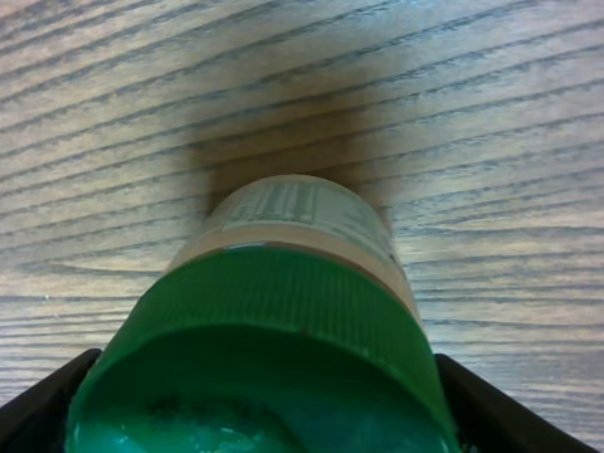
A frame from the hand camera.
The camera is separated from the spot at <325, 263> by 74 mm.
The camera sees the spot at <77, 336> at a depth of 162 mm.
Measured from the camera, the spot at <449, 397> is 82 mm away.
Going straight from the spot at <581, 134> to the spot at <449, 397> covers 91 mm.
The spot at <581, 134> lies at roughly 124 mm from the camera.
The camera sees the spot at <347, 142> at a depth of 129 mm.
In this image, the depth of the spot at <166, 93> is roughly 126 mm.
